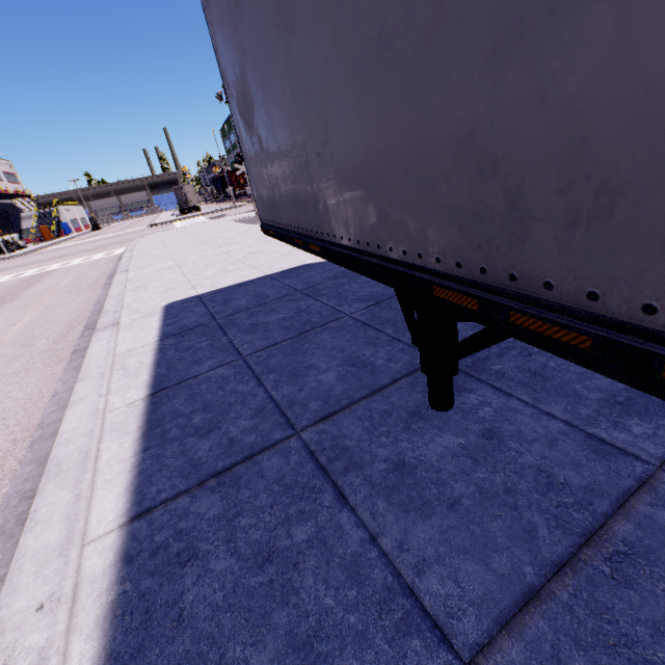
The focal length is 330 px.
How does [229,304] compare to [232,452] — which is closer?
[232,452]

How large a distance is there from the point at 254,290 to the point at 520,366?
410 cm

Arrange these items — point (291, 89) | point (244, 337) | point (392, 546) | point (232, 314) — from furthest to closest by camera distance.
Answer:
point (232, 314) > point (244, 337) > point (291, 89) > point (392, 546)

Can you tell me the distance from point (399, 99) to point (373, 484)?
1.74m

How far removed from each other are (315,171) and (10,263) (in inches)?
1346

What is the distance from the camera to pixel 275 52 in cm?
218

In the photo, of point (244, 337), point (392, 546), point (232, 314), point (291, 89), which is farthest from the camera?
point (232, 314)

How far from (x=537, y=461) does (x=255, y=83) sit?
3.41 m

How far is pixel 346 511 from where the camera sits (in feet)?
5.33

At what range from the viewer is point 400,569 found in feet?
4.44

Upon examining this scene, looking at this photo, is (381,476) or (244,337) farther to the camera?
(244,337)

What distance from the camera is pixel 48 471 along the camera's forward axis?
2.28 metres

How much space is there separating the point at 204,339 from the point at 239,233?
10.00 m

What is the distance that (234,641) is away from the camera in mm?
1241

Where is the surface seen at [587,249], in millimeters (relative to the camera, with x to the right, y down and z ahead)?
(632, -205, 823)

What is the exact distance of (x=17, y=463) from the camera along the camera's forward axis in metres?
2.89

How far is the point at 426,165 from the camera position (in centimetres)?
124

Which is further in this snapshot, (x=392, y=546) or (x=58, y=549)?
(x=58, y=549)

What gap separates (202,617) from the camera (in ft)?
4.37

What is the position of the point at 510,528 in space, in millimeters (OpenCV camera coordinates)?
(759, 834, 1416)

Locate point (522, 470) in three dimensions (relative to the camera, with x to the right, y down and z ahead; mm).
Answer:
(941, 683, 1649)

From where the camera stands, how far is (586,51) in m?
0.70

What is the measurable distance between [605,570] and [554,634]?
323 mm
